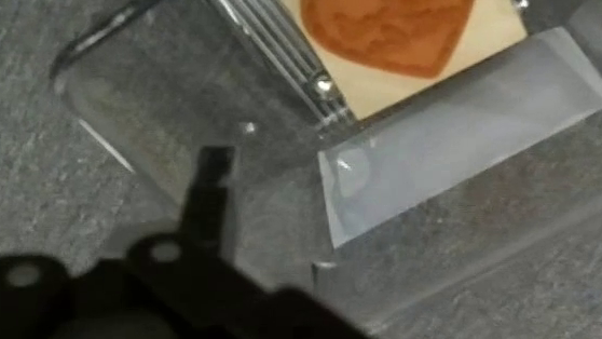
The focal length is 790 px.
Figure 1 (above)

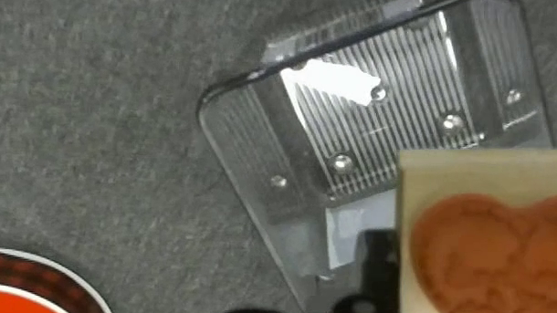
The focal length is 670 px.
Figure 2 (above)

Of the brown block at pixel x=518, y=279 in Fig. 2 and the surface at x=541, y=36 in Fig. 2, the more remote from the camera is the surface at x=541, y=36 in Fig. 2.
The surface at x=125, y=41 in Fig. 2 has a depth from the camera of 28.2 cm.
